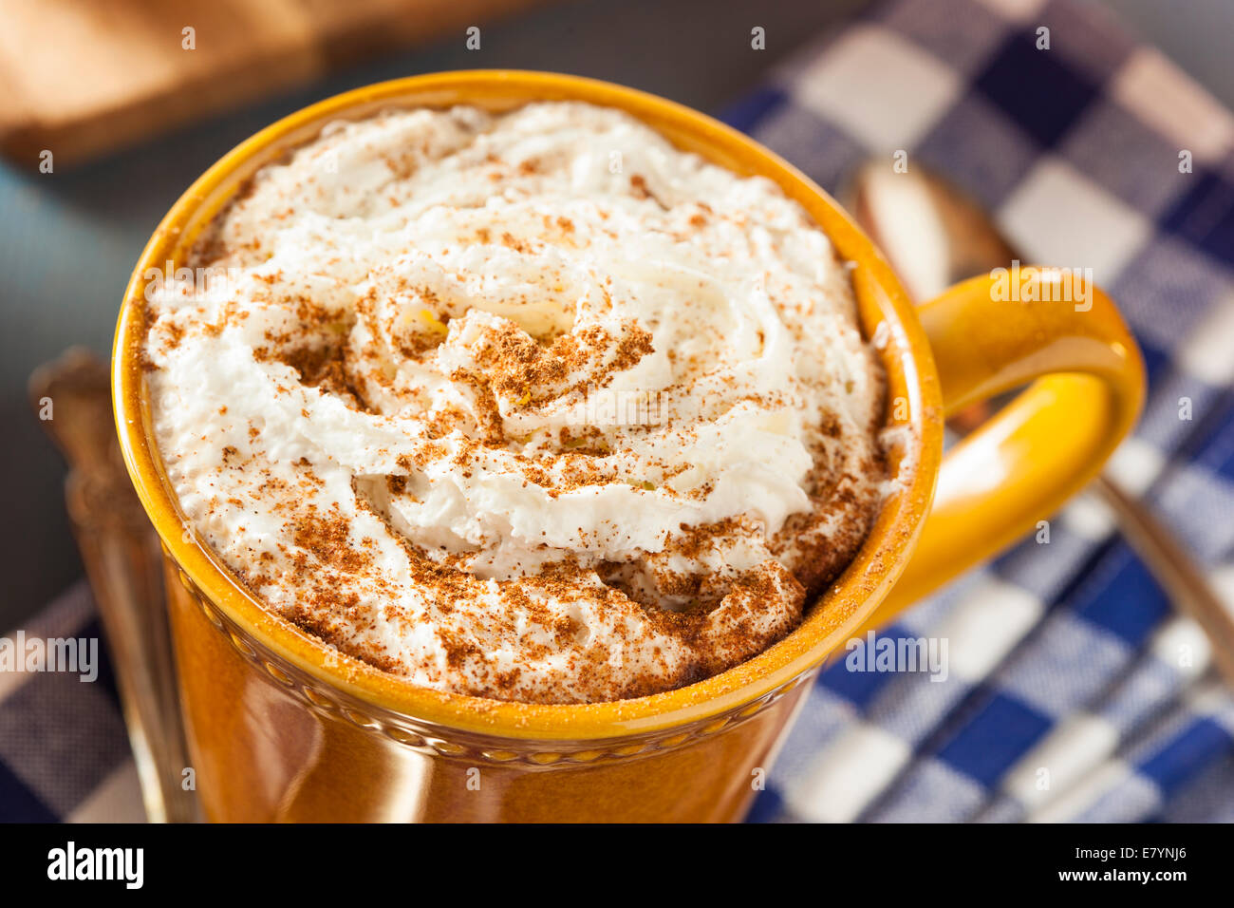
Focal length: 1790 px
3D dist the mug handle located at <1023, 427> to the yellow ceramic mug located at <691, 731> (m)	0.075
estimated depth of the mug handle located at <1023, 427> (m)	0.229
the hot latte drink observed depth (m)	0.186
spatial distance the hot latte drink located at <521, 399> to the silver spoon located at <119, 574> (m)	0.094
